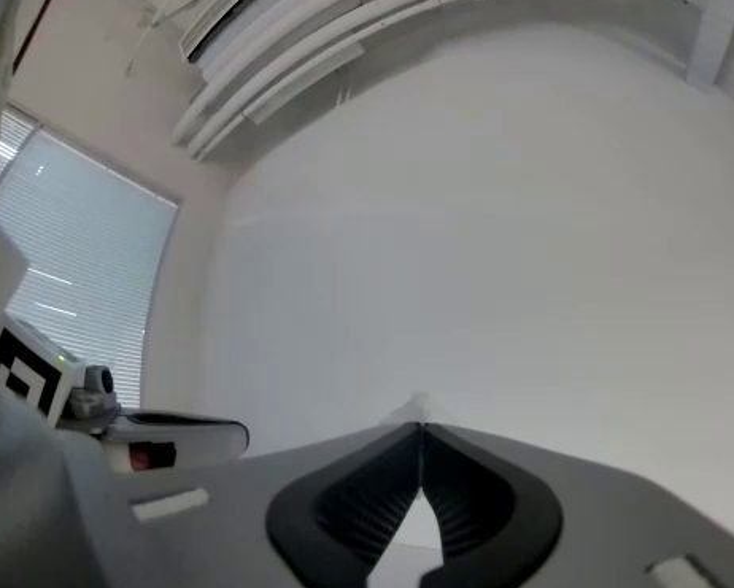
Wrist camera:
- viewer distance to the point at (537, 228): 46 cm
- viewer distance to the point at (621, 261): 33 cm
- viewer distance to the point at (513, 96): 61 cm
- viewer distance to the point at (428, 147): 73 cm
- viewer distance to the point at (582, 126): 45 cm
